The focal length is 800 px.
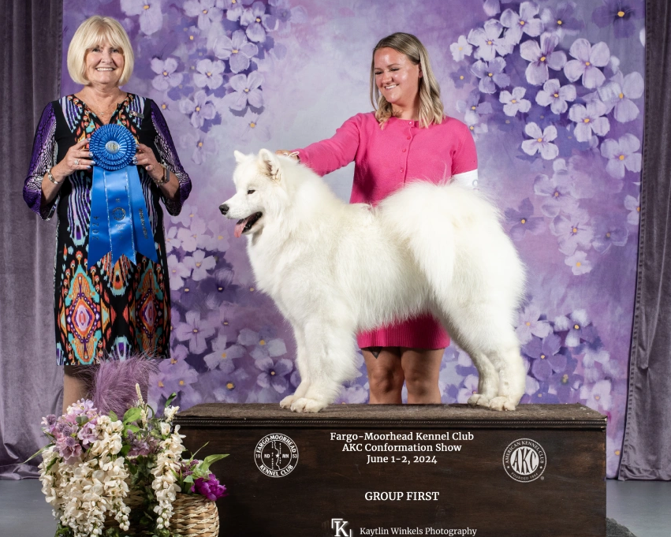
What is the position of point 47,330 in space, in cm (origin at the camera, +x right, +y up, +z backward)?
(-171, -37, -476)

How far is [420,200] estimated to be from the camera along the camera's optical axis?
306cm

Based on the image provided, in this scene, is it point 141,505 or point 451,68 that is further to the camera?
point 451,68

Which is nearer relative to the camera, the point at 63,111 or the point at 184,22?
the point at 63,111

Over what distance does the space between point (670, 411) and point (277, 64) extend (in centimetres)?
312

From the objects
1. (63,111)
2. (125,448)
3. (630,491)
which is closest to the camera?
(125,448)

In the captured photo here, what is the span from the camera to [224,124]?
15.8 feet

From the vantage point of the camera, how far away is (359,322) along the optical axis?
3181 mm

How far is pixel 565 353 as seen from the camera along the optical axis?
188 inches

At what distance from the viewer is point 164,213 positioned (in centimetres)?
489

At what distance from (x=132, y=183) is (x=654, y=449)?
3.35 meters

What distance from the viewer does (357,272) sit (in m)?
3.11

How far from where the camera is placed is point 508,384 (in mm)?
3161

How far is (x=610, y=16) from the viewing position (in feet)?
15.6

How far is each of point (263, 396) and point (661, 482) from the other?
2377 mm

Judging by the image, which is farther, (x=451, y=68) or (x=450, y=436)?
(x=451, y=68)

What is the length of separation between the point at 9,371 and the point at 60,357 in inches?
61.2

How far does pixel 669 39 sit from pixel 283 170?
9.51 ft

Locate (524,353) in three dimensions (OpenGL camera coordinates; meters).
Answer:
(1.14, -0.51, -4.76)

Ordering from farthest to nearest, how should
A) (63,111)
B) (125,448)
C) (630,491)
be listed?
(630,491), (63,111), (125,448)

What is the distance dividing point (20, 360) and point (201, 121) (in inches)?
70.7

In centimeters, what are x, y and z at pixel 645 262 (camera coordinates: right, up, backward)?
(183, 4, -468)

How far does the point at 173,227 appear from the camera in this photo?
4.84 meters
